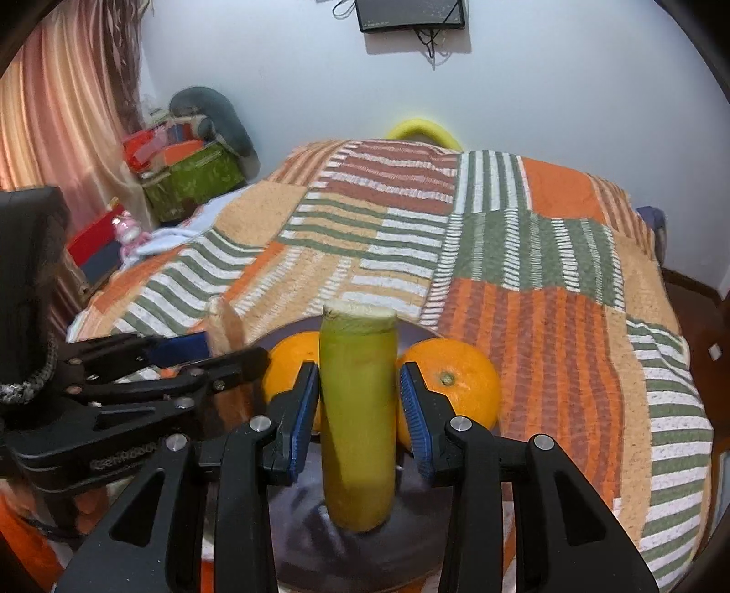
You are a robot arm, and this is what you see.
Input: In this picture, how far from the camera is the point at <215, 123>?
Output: About 43.1 inches.
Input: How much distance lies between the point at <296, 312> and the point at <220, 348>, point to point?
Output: About 4.6 inches.
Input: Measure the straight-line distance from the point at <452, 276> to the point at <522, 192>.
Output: About 7.1 inches.
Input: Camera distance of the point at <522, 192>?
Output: About 11.9 inches.
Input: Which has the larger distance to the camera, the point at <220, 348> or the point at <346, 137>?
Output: The point at <346, 137>.
